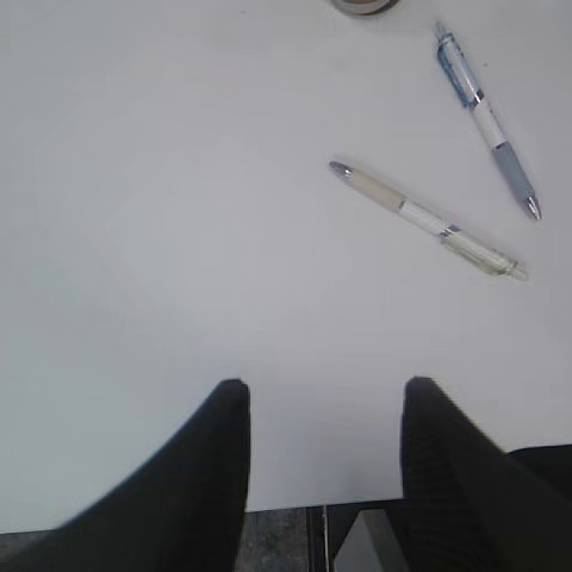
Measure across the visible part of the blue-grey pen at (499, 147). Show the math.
Actual span ≈ 14.5 cm
Edge pixels: (436, 30), (538, 219)
Apparent span = √((538 − 436)² + (219 − 30)²) = 215 px
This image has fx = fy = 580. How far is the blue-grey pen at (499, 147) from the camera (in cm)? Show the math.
Depth = focal length × actual span / apparent span = 580 × 14.5 / 215 = 39.1 cm
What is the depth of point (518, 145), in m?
0.40
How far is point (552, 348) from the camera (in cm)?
38.1
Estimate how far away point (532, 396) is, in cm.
37.7
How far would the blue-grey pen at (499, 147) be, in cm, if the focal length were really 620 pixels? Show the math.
Depth = focal length × actual span / apparent span = 620 × 14.5 / 215 = 41.8 cm
